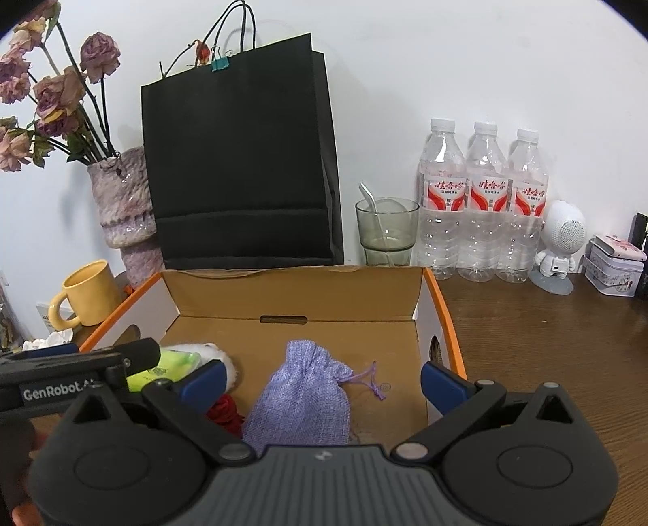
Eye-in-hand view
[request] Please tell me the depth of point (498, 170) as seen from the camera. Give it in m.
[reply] approx. 0.327 meters
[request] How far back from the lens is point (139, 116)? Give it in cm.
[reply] approx. 40.4 centimeters
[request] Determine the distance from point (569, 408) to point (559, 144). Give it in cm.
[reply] approx. 46.4 centimeters
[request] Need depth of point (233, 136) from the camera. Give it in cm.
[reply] approx. 30.9 centimeters
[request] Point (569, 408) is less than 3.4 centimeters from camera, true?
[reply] no
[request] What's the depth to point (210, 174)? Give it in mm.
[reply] approx. 338 millimeters
